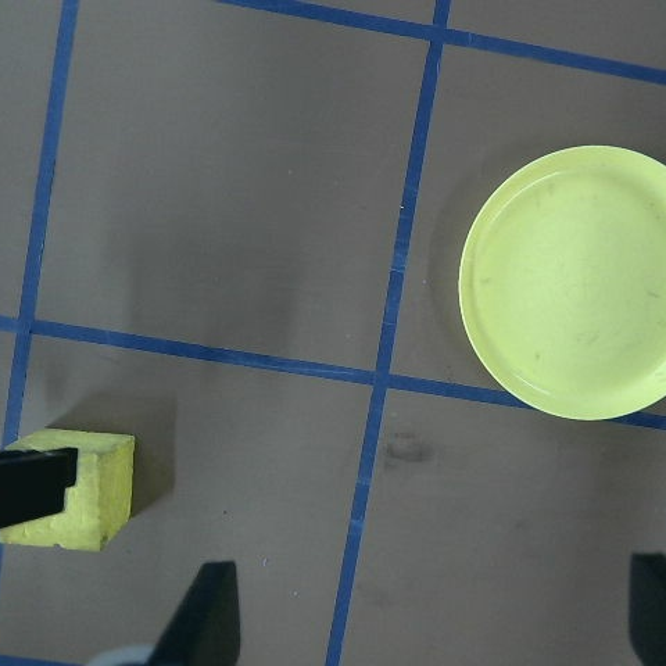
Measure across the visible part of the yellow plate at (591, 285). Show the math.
True size ≈ 18.6 cm
Edge pixels: (592, 146), (592, 418)
Size in pixels = 418 - 146 = 272 px
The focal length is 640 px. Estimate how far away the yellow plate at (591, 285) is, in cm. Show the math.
Distance = focal length * true size / size in pixels = 640 * 18.6 / 272 = 43.8 cm
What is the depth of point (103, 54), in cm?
42.3
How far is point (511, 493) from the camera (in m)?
0.461
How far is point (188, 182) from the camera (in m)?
0.432
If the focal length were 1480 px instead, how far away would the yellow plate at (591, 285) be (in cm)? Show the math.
Distance = focal length * true size / size in pixels = 1480 * 18.6 / 272 = 101.2 cm
